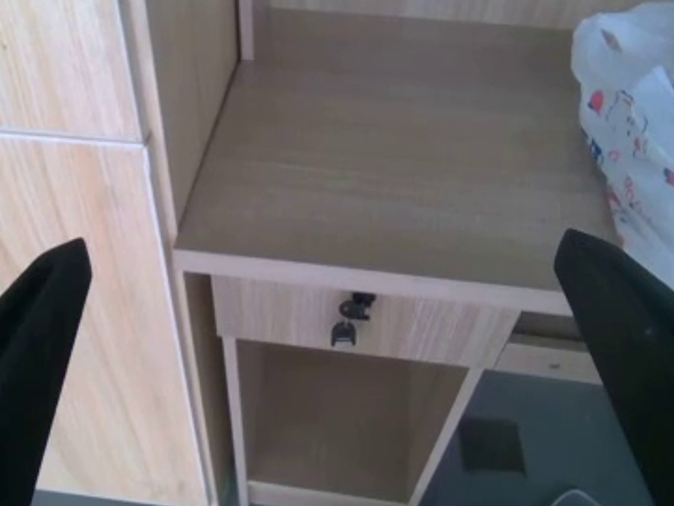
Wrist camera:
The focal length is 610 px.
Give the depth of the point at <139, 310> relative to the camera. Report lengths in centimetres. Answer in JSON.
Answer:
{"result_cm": 61.3}
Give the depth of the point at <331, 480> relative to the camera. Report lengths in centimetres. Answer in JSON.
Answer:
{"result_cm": 100.6}
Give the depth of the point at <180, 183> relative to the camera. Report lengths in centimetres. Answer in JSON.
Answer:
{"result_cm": 54.2}
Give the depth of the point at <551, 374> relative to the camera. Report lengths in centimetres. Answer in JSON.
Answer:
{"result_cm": 64.5}
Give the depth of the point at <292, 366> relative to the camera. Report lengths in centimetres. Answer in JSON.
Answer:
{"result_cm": 113.8}
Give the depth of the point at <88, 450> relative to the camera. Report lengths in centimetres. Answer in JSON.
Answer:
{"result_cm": 87.8}
